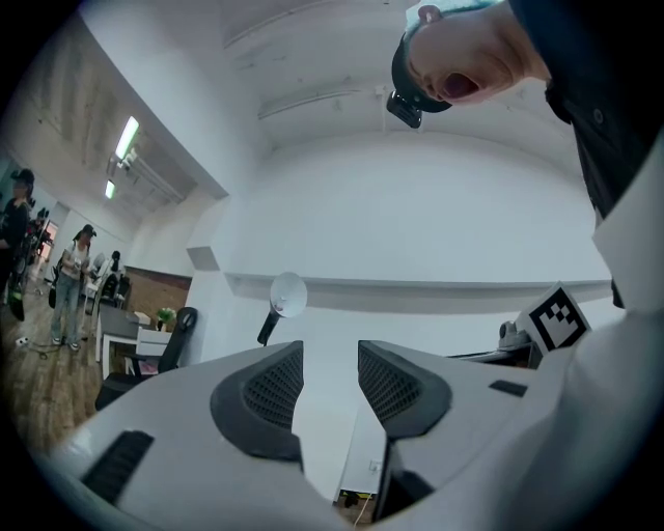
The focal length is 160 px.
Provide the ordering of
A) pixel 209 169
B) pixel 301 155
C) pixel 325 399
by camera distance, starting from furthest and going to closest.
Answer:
pixel 301 155
pixel 209 169
pixel 325 399

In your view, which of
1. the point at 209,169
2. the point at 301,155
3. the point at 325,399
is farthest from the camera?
the point at 301,155

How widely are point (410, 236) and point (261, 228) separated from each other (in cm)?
102.4

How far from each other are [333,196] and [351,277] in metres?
0.620

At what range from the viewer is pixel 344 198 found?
1040 mm

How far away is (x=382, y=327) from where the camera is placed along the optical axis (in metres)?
0.826

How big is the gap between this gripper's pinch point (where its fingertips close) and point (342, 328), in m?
0.828

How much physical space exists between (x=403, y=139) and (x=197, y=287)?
2263 millimetres

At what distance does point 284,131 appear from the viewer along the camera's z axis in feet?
4.621

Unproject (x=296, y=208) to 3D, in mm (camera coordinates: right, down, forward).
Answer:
(-278, -413, 1106)

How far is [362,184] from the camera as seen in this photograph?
1.059 meters

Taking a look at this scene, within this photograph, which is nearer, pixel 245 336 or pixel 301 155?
pixel 245 336

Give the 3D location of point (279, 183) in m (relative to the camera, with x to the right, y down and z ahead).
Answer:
(-0.494, -0.747, 1.295)

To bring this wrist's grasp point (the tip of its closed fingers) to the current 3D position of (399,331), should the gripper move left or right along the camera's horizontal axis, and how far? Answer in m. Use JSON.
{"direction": "right", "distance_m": 0.357}

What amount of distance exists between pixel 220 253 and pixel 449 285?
1.505 meters

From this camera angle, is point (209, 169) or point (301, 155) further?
point (301, 155)

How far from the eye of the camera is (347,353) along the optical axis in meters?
0.813

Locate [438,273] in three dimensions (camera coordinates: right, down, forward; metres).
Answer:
(0.532, 0.043, 0.714)

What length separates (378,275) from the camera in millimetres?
786

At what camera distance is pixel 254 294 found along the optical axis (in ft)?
3.629

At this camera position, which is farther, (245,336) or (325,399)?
(245,336)

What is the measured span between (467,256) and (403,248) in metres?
0.370

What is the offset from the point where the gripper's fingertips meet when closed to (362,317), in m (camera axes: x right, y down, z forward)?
(0.158, 0.254, 0.763)

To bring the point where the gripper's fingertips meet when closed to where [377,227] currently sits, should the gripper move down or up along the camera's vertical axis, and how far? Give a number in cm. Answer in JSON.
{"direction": "up", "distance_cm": 27.3}

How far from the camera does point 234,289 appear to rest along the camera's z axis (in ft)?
3.769

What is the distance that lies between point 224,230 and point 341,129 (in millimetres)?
1520

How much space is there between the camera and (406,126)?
1.194 m
